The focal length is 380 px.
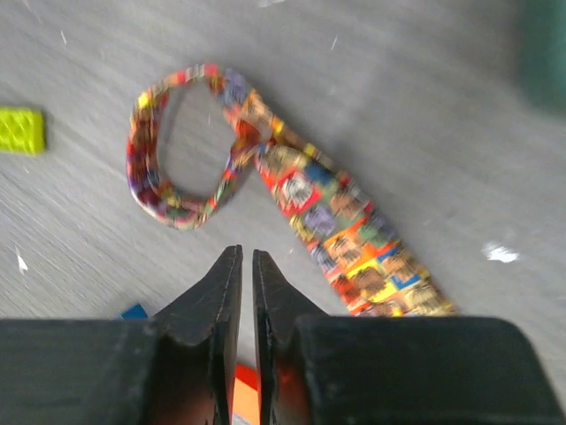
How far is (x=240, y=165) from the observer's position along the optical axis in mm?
219

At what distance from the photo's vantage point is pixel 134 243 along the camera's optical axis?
271 mm

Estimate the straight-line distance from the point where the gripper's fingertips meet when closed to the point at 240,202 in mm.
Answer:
97

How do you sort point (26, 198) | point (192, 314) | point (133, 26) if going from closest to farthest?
point (192, 314), point (133, 26), point (26, 198)

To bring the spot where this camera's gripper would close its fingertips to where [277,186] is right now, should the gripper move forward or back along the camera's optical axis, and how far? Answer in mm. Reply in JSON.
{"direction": "forward", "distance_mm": 77}

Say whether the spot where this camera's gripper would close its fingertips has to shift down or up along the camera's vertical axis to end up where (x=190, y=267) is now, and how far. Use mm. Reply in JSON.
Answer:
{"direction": "down", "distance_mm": 21}

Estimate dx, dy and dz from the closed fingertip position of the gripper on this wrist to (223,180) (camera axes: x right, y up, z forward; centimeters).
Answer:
(-2.0, 3.6, 7.0)

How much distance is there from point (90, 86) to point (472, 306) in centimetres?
28.0

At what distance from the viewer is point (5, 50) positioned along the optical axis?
0.905ft

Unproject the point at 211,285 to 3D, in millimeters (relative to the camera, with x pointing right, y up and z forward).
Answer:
(-19, -19, 101)

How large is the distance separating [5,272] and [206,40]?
270 mm

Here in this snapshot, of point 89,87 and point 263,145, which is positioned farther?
point 89,87

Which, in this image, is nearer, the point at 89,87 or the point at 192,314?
the point at 192,314

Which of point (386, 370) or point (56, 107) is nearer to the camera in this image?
point (386, 370)

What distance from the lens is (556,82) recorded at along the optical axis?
0.186 m

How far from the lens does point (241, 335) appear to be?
258 mm

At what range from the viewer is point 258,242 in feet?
0.798

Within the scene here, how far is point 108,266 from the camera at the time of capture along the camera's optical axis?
0.927ft

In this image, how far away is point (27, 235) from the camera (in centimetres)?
30.3

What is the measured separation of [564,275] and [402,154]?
98 millimetres

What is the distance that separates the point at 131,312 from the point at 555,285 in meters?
0.259

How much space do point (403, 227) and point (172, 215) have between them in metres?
0.135

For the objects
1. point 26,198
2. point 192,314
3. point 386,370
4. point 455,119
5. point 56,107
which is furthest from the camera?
point 26,198

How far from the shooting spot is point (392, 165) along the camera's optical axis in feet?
0.697

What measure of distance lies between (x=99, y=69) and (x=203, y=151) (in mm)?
98

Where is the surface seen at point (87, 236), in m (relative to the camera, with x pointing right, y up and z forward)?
(-0.152, -0.019, 0.284)

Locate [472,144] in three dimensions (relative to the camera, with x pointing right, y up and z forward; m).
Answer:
(0.095, 0.034, 0.200)
